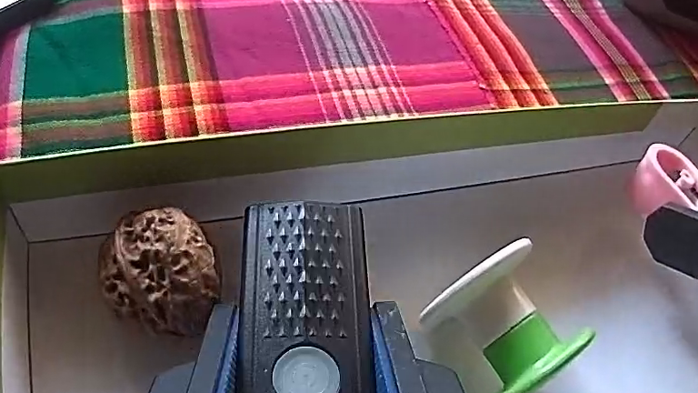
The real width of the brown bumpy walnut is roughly 2.8 centimeters.
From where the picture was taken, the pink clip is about 14.7 centimeters away.
